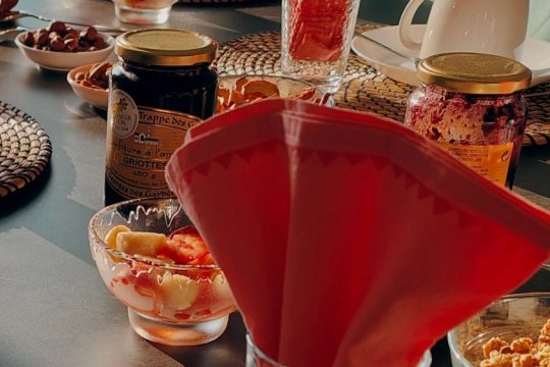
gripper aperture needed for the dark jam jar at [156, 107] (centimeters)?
It's about 6.5 cm across.
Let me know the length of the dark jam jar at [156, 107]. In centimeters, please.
I make the dark jam jar at [156, 107] about 11.8 cm.
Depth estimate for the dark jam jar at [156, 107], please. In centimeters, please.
I'd say 117.3 cm.
